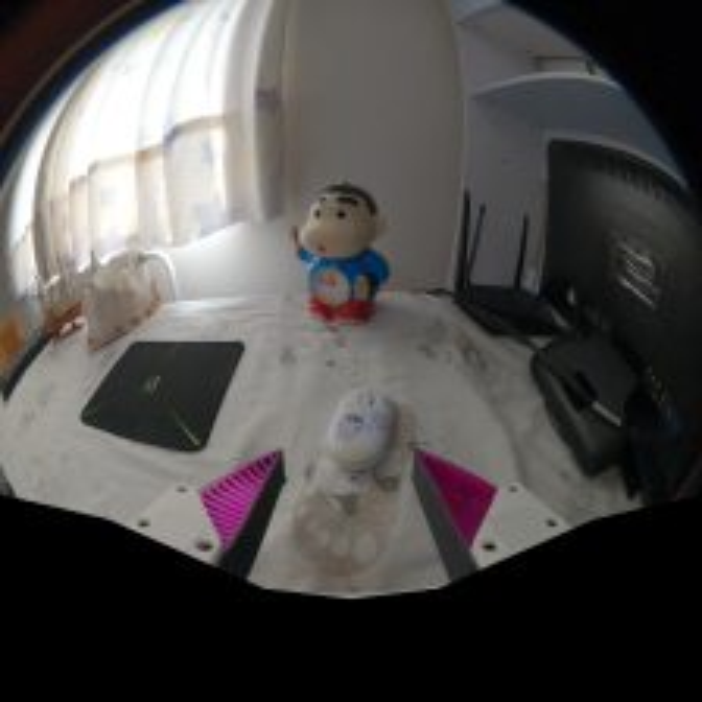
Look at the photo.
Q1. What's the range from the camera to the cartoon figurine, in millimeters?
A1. 369

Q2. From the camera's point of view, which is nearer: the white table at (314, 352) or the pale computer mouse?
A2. pale computer mouse

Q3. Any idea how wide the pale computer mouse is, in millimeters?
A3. 66

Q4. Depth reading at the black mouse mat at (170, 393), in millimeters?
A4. 307

